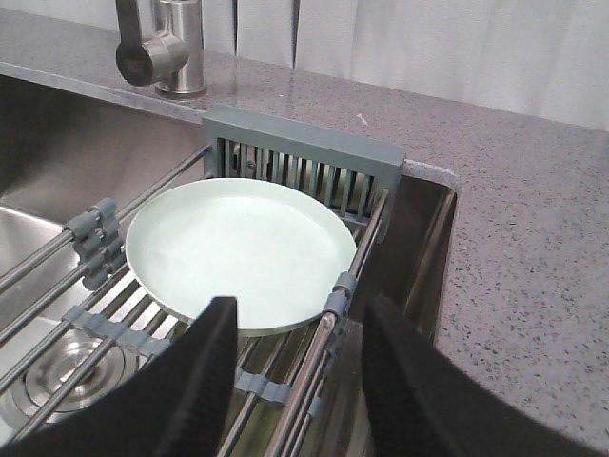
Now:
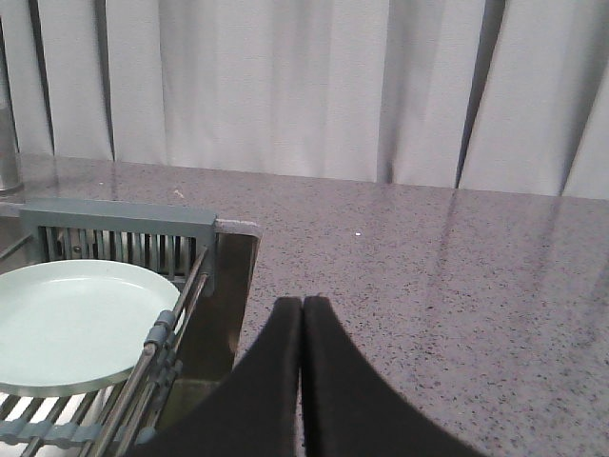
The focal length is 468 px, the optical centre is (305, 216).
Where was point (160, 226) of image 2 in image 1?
[340, 158]
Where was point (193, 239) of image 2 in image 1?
[372, 177]
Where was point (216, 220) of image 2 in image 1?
[404, 160]
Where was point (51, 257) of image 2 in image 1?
[227, 170]
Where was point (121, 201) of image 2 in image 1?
[301, 121]
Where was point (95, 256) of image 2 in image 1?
[269, 177]
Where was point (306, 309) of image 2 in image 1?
on the gripper
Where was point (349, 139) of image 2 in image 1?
[584, 70]
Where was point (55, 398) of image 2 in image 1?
hidden
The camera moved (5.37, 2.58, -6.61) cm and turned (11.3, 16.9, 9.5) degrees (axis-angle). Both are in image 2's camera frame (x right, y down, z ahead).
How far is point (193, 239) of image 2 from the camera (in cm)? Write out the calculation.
In image 1: (372, 177)
Lens distortion: small
Corrected for the turn = (372, 177) rotated by (-11.3, -16.9, -9.5) degrees = (233, 271)
Shift in x = 233 - 193 = 40 px
Pixels from centre = 233 - 305 = -72 px
Depth = (focal length * move right - pixels from centre * move ahead) / shift = (468 * 5.37 - (-72) * (-6.61)) / 40 = (2513.16 - 475.92) / 40 = 2037.24 / 40 = 50.9 cm
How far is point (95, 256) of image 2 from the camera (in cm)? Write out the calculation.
In image 1: (269, 177)
Lens distortion: small
Corrected for the turn = (269, 177) rotated by (-11.3, -16.9, -9.5) degrees = (124, 290)
Shift in y = 290 - 256 = 34 px
Pixels from centre = 290 - 216 = 74 px
Depth = (focal length * move down - pixels from centre * move ahead) / shift = (468 * 2.58 - 74 * (-6.61)) / 34 = (1207.44 - (-489.14)) / 34 = 1696.58 / 34 = 49.9 cm
